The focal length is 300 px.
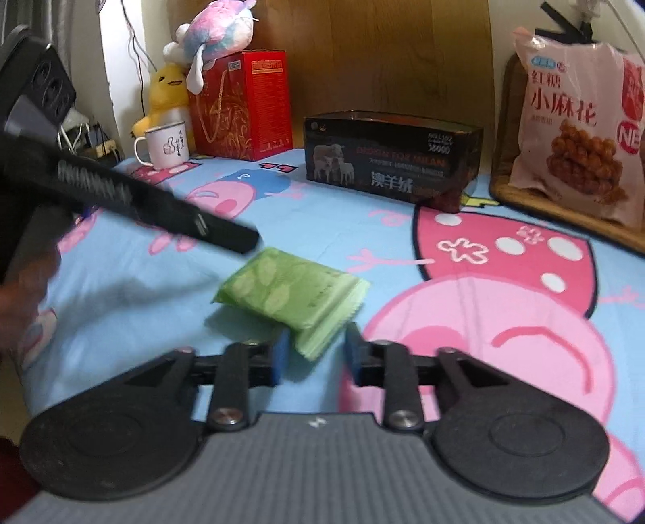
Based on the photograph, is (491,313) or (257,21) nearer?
(491,313)

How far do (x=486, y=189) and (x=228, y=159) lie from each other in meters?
0.443

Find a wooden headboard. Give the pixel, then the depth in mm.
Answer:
(383, 53), 391 mm

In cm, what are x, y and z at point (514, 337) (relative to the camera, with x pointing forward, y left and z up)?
(15.0, -12.1, -4.7)

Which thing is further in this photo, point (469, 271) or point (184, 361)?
point (469, 271)

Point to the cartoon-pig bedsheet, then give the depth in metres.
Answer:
(403,241), 0.246 metres

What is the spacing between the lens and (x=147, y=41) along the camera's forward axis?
2.050ft

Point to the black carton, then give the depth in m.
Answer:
(391,157), 0.299 m

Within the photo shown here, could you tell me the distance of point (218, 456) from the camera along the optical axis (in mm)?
44

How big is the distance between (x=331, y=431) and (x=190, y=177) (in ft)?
1.576

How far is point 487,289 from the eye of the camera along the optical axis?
188mm

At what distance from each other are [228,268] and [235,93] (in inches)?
14.22

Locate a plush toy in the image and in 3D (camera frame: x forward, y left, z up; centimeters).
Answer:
[217, 28], at (39.2, 17.1, 40.6)

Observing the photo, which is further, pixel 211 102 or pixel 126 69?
pixel 126 69

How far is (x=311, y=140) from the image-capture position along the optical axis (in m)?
0.355

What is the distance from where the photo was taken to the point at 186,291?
0.711 ft

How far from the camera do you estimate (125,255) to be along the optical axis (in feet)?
0.887

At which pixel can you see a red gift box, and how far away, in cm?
(241,105), 44.9 cm

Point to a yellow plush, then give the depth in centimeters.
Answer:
(169, 93), 50.9 centimeters

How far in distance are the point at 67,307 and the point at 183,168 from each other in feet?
1.219

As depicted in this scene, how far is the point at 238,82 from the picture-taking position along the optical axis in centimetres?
42.6

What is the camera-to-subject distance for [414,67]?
382mm

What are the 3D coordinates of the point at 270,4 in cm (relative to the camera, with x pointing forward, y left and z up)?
(42.7, 8.8, 50.2)
